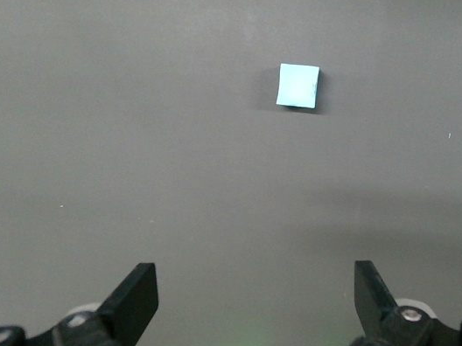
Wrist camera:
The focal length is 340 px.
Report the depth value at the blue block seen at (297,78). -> 50.5 cm
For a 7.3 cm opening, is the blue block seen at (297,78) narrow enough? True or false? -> true
